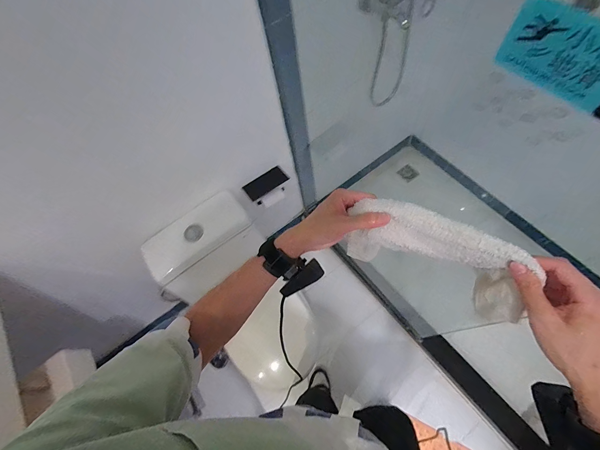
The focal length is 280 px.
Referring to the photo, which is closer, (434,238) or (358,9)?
(434,238)

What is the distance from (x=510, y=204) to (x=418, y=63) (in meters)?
0.817

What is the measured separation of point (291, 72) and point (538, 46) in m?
0.658

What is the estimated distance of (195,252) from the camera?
0.922 meters

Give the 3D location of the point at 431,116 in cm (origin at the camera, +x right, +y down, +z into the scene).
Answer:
(70.2, -57.9, 148.5)

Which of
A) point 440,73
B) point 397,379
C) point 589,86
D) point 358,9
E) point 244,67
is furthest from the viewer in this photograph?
point 440,73

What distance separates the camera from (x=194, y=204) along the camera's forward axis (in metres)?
0.930

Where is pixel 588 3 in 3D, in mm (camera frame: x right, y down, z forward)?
(791, -607, 764)

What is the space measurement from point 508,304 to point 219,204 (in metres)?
0.880

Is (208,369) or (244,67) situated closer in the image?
(244,67)

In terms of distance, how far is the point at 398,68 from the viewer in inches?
39.73

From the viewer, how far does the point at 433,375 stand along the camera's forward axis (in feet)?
3.955

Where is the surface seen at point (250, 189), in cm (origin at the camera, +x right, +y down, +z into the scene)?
(-18.4, -13.0, 103.0)

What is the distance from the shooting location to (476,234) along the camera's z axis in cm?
30.6

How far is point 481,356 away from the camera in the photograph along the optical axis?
3.839ft

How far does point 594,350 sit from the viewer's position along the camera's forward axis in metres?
0.253

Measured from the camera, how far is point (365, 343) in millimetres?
1307

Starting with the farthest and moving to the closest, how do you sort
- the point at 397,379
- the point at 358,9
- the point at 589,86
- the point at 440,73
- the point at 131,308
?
the point at 440,73, the point at 397,379, the point at 131,308, the point at 358,9, the point at 589,86

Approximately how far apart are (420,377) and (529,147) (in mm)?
1150

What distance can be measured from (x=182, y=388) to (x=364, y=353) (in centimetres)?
115.1

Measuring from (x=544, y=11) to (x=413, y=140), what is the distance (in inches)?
55.37

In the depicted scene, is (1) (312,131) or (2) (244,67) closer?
(2) (244,67)

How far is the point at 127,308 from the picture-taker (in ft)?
3.305
